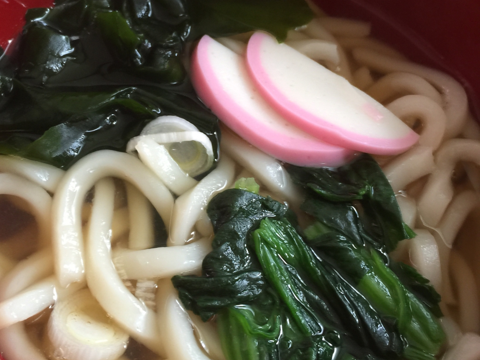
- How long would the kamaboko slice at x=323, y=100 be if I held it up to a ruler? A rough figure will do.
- 5 centimeters.
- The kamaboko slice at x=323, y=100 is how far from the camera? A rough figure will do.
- 23 centimeters.
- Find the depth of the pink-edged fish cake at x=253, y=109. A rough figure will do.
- 23 centimeters.
